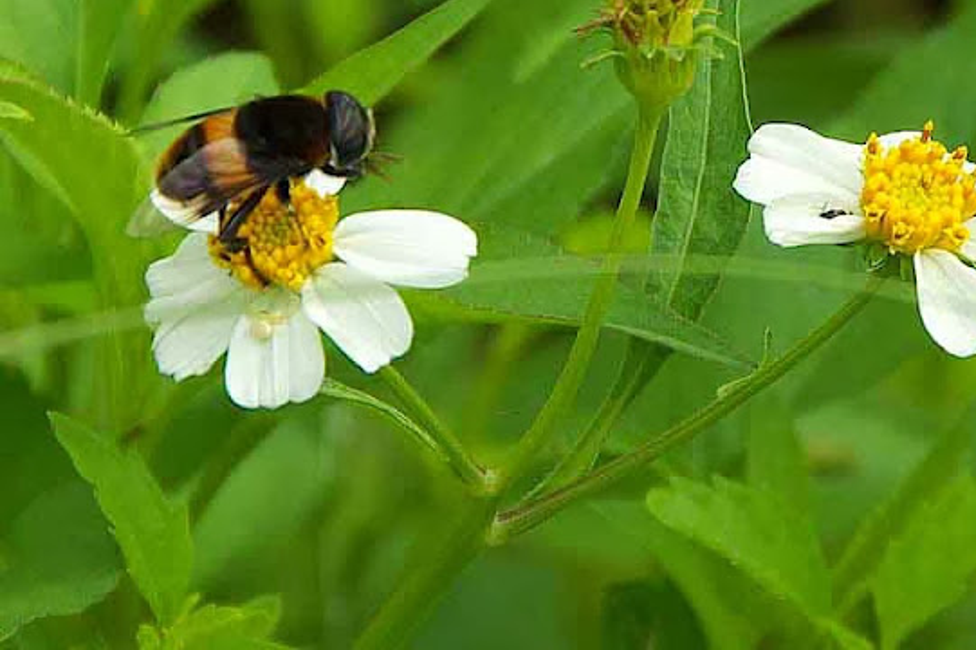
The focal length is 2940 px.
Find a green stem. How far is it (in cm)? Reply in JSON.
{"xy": [677, 432], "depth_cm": 23.2}
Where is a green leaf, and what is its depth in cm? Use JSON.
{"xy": [704, 154], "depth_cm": 24.2}
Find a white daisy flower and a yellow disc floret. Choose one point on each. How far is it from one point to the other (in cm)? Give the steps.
White daisy flower: at (908, 217), depth ≈ 23.1 cm
Yellow disc floret: at (919, 194), depth ≈ 23.3 cm
Gap in the image plane ≈ 0.2 cm
Depth gap = 23.3 - 23.1 = 0.2 cm
Total distance = √(gap in the image plane² + depth gap²) = √(0.2² + 0.2²) = 0.3 cm
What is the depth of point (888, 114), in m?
0.301
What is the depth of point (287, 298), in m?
0.230
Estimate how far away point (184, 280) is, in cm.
23.1
